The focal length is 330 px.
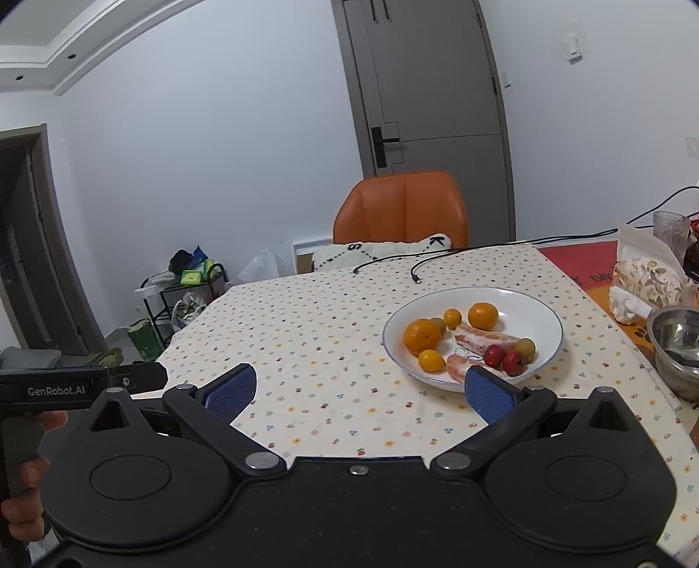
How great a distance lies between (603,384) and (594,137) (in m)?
1.058

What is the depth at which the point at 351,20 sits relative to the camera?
142.3 cm

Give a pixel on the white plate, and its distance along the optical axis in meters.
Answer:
(537, 306), 0.365 meters

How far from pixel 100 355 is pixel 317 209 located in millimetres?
2253

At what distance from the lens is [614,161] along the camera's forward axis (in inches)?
30.65

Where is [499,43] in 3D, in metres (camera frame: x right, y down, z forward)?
(0.785, -1.376, 1.321)

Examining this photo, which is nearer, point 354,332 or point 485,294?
point 485,294

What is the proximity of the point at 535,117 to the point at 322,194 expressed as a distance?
1.262m

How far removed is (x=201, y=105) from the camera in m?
1.652

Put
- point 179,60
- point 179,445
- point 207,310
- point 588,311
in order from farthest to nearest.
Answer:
point 179,60
point 207,310
point 588,311
point 179,445

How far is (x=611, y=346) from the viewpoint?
0.984 feet

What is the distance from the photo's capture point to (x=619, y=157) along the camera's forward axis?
749 millimetres

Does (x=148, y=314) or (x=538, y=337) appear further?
(x=148, y=314)

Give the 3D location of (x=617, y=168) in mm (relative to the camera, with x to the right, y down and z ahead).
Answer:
(858, -399, 776)

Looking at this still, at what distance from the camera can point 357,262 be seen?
3.412 feet

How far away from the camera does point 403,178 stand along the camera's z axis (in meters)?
1.118

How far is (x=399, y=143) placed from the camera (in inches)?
67.63

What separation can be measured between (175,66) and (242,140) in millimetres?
798
